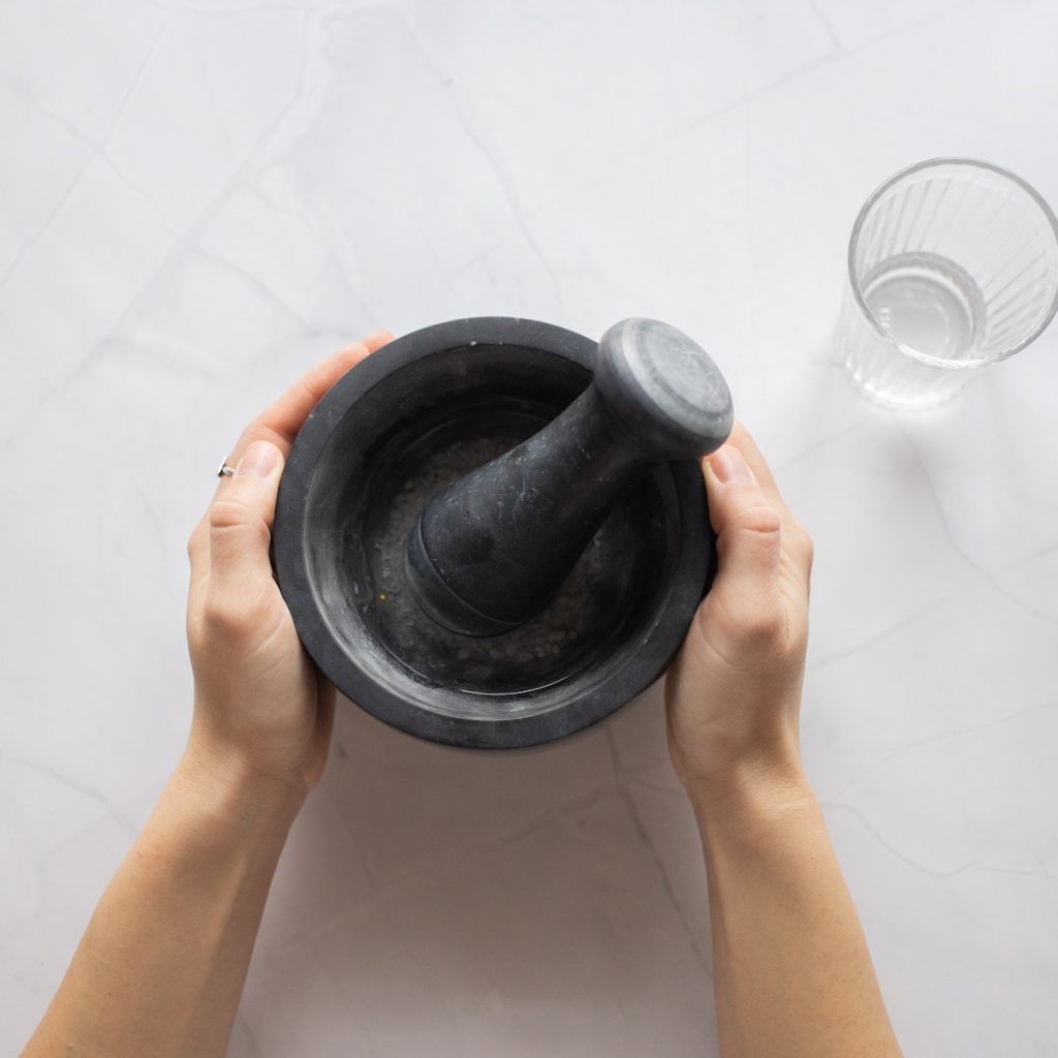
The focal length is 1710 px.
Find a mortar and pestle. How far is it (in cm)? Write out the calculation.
Location: (501, 524)
Edge pixels: (317, 663), (714, 365)
Size in the image = √((714 − 317)² + (663 − 365)²) = 496 px
Physical size ≈ 15.6 cm
Distance = focal length × physical size ÷ size in the image = 1710 × 15.6 ÷ 496 = 53.8 cm
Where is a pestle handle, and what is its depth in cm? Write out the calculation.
Location: (564, 480)
Edge pixels: (428, 611), (704, 350)
Size in the image = √((704 − 428)² + (611 − 350)²) = 380 px
Physical size ≈ 11.4 cm
Distance = focal length × physical size ÷ size in the image = 1710 × 11.4 ÷ 380 = 51.3 cm
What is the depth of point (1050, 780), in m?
0.623
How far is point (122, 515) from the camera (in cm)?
64.1
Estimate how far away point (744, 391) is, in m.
0.634
